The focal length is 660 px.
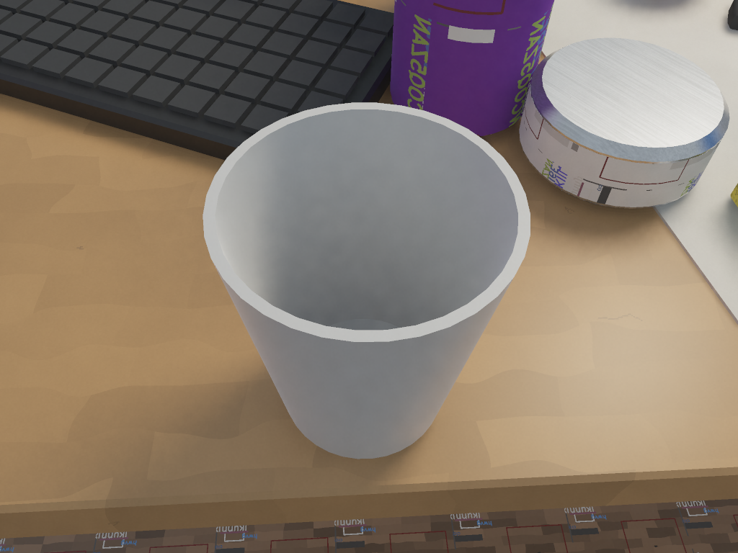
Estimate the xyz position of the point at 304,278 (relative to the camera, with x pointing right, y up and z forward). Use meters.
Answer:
(-0.022, -0.001, 0.225)

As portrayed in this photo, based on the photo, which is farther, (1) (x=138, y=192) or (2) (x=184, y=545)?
(2) (x=184, y=545)

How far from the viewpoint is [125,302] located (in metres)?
0.258

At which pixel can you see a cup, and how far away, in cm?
(365, 261), 23.0 cm

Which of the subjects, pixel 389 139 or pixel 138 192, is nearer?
pixel 389 139

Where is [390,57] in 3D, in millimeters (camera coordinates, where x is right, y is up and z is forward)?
(11, 111, 338)

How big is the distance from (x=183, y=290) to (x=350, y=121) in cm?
11.1

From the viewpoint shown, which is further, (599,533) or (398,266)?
(599,533)

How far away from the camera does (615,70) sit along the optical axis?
296mm

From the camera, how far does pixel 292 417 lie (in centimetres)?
21.8

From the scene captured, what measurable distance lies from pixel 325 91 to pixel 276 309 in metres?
0.195

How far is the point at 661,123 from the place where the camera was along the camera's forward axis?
0.899 ft

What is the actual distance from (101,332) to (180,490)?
72 millimetres

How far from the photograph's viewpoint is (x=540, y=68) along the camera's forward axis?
29.9cm

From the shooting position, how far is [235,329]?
252mm

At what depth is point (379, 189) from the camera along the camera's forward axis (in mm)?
208

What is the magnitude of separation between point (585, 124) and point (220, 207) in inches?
6.69

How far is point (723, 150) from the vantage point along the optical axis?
31.7cm
